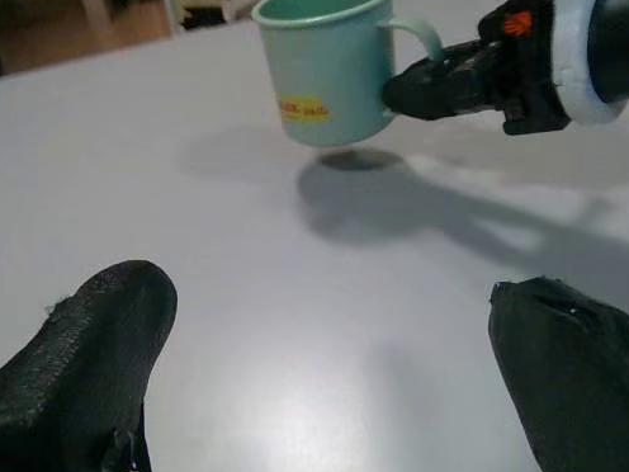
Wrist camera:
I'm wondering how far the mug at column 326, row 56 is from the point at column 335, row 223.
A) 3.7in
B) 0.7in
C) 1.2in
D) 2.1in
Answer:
A)
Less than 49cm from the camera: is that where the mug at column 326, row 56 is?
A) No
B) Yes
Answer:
B)
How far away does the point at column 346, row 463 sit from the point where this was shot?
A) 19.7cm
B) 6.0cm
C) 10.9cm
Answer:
A)
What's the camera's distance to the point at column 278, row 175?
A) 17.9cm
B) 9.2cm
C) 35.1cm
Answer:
C)
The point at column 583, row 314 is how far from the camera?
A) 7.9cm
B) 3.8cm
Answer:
A)
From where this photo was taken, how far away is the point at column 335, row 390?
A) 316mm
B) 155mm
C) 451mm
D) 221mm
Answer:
D)
